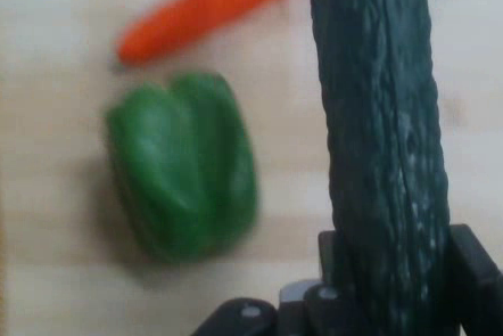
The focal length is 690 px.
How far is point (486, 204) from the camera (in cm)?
38.8
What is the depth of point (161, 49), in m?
0.39
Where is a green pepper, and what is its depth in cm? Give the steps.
Location: (181, 154)
Edge pixels: (118, 186), (251, 150)
Size in the image = √((251 − 118)² + (186 − 150)²) = 138 px
Actual size ≈ 6.7 cm
Distance from the camera = focal length × actual size / size in the image = 690 × 6.7 / 138 = 33.5 cm
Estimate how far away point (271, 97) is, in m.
0.40
